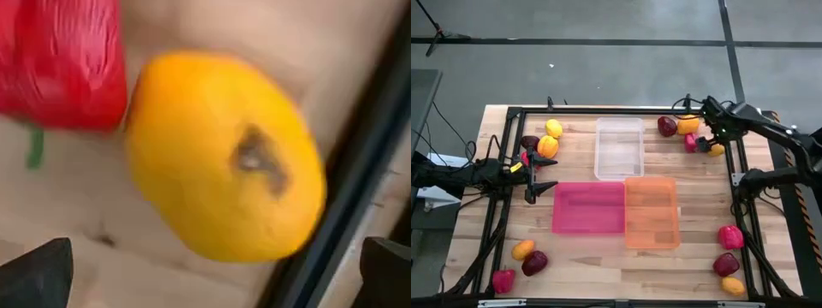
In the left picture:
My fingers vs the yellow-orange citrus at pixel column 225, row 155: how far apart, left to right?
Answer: Right 0.2 centimetres
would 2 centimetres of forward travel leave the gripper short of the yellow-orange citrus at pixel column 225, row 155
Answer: Yes
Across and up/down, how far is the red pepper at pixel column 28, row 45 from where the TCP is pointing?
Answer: Left 5.6 centimetres; up 5.5 centimetres
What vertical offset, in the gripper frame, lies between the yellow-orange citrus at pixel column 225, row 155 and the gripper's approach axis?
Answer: Up 2.0 centimetres
